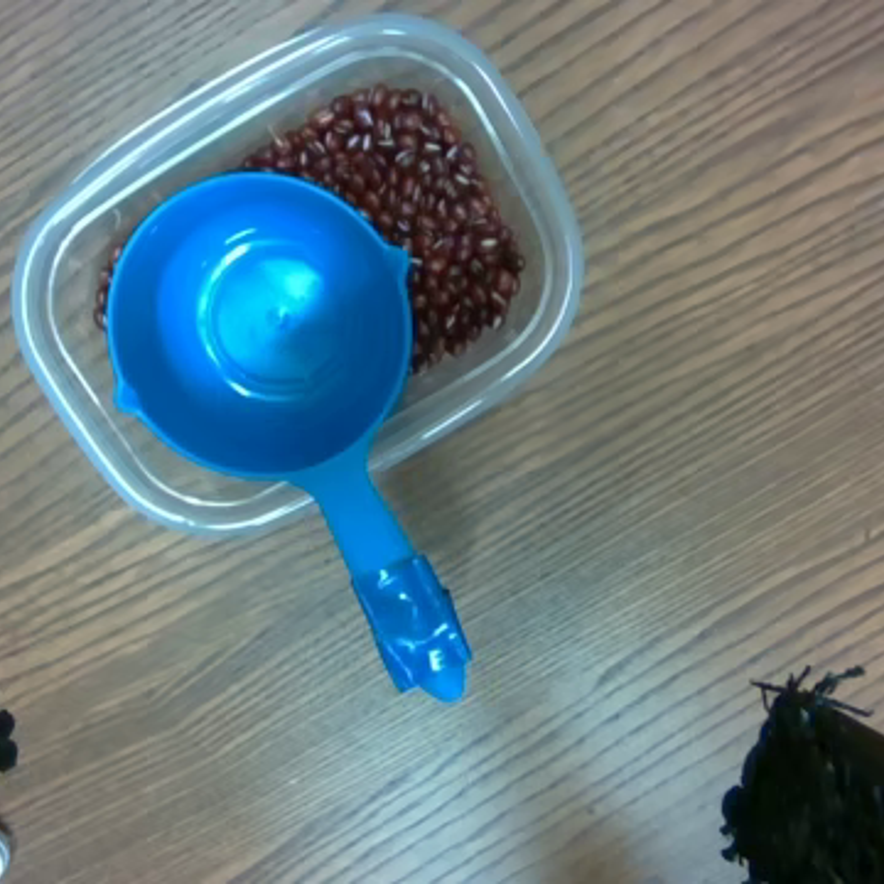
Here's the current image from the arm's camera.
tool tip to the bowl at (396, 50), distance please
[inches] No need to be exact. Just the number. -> 7
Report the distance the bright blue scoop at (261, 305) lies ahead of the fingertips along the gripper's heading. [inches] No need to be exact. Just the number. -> 7
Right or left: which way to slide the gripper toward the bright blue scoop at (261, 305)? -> left
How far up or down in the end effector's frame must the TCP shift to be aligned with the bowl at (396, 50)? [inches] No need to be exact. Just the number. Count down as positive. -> -3
